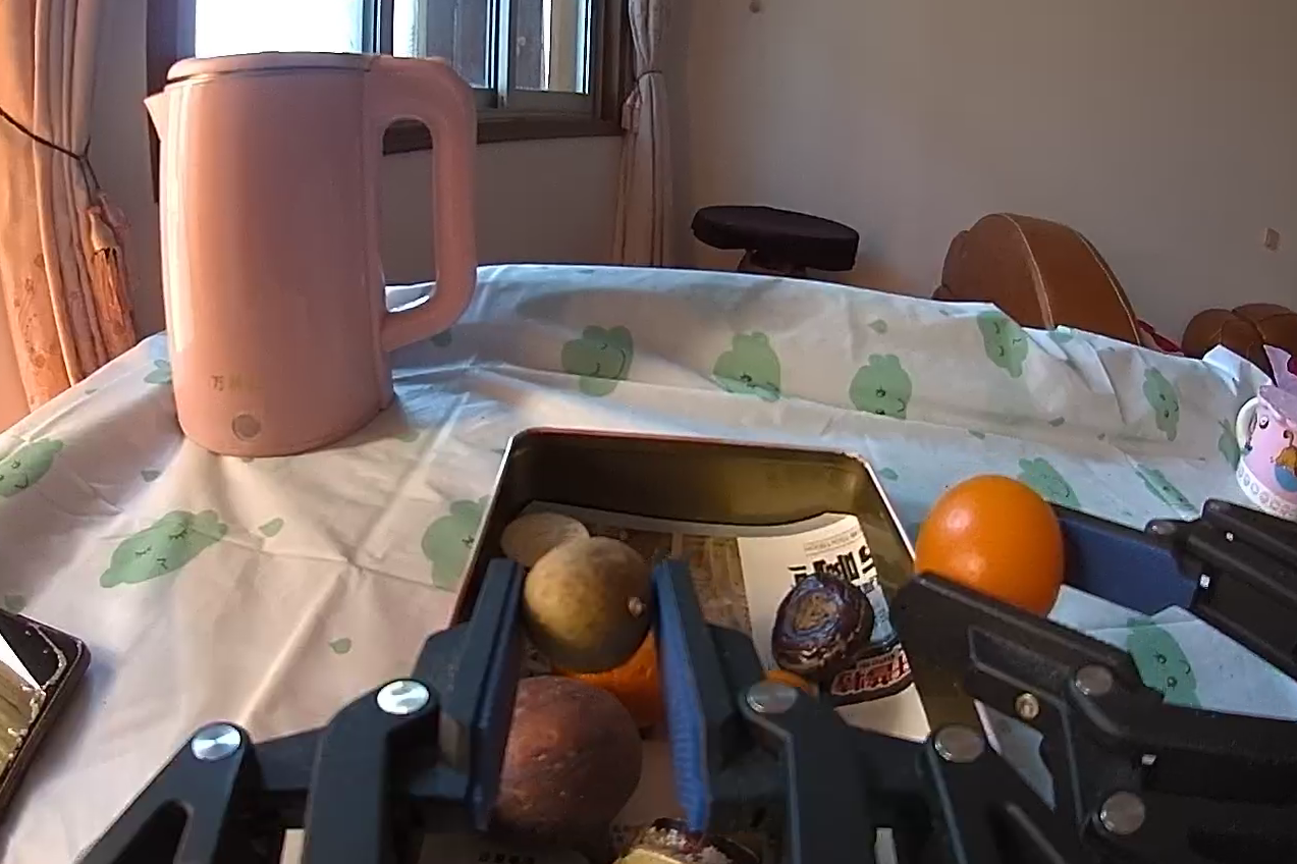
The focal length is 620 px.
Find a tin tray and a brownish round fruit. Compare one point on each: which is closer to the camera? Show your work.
Tin tray: pixel (688, 462), depth ≈ 25.8 cm
Brownish round fruit: pixel (586, 604), depth ≈ 10.2 cm
Compare the depths: 10.2 < 25.8
Closer to the camera: brownish round fruit
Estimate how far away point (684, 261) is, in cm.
249.8
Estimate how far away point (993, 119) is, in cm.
181.7
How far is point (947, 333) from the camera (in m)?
0.39
